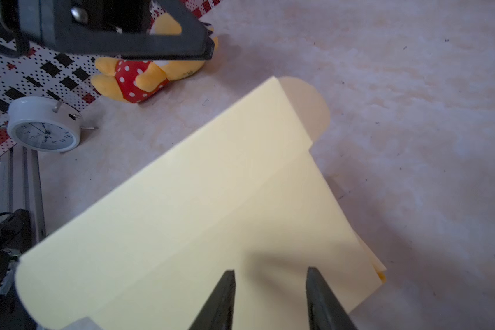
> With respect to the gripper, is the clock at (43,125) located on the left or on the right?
left
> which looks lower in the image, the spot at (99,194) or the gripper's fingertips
the gripper's fingertips
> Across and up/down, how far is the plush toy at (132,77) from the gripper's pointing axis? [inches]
8.6 inches left, 2.8 inches up
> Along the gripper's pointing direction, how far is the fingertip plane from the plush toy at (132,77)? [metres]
0.290 metres
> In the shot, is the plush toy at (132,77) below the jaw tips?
no
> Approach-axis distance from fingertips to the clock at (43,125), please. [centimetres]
25.7 centimetres
